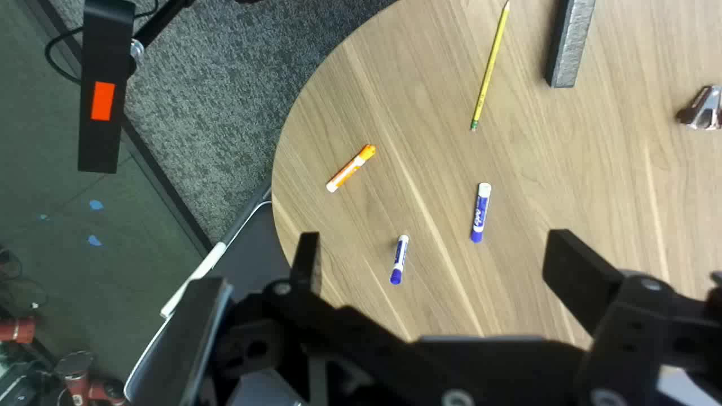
Now determine: pixel (279, 299) or pixel (358, 299), which is farther from the camera?
a: pixel (358, 299)
b: pixel (279, 299)
a
Say whether pixel (686, 117) is located less than 80 centimetres from the camera that shot this.
a: No
b: Yes
b
how far past pixel (544, 35) is pixel (273, 129), depth-wise
a: 101 centimetres
b: 68 centimetres
a
distance from camera to pixel (223, 101)?
a: 502 centimetres
b: 278 centimetres
c: 153 centimetres
d: 85 centimetres
c
Is pixel (379, 234) more than 200 centimetres from where the picture was taken?
a: Yes
b: No
b
